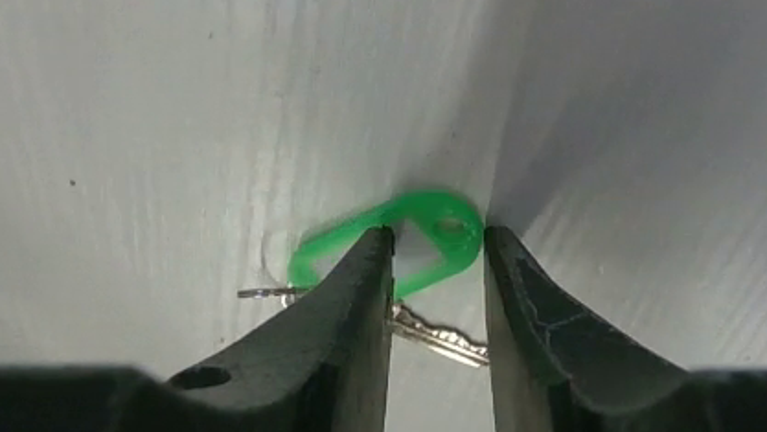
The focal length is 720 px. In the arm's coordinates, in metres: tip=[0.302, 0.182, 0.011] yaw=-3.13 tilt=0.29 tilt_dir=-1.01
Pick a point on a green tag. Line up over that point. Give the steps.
Green tag: at (446, 219)
Where the gripper would land: (440, 235)
Gap right in the image: about 0.001 m
Gap up in the image: about 0.005 m
Image right, in the arm's axes = (cos(yaw), sin(yaw)) = (cos(-3.13), sin(-3.13)) = (-1.000, -0.012)
Image up, in the arm's axes = (-sin(yaw), cos(yaw)) = (0.012, -1.000)
Move = gap right * image right + gap up * image up = 0.001 * (-1.000, -0.012) + 0.005 * (0.012, -1.000) = (-0.001, -0.005) m
Goal = tip + move = (0.302, 0.182) + (-0.001, -0.005) = (0.301, 0.177) m
Distance to move = sqrt((-0.001)^2 + (-0.005)^2) = 0.005 m
Lined up already (within 0.02 m)? 0.005 < 0.02, so yes
